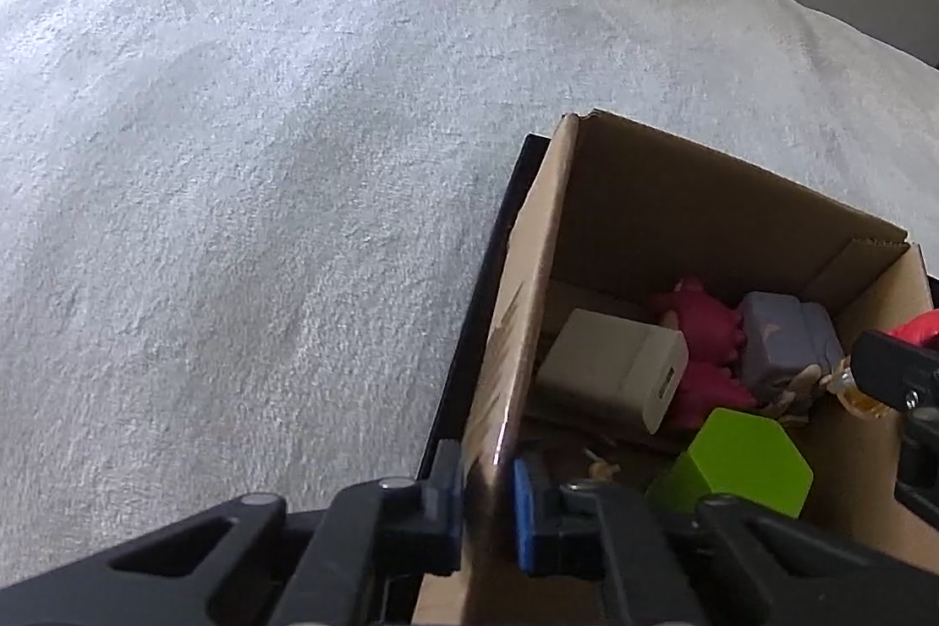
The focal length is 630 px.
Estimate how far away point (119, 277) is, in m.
0.25
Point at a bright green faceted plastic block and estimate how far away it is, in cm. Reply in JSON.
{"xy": [741, 469], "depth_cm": 18.7}
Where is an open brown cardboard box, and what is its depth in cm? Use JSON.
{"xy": [517, 350], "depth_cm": 15.2}
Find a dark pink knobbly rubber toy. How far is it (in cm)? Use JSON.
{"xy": [703, 333], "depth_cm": 23.0}
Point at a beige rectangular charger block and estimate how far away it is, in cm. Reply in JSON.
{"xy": [614, 371], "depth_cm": 21.5}
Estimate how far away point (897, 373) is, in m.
0.13
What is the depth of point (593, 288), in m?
0.27
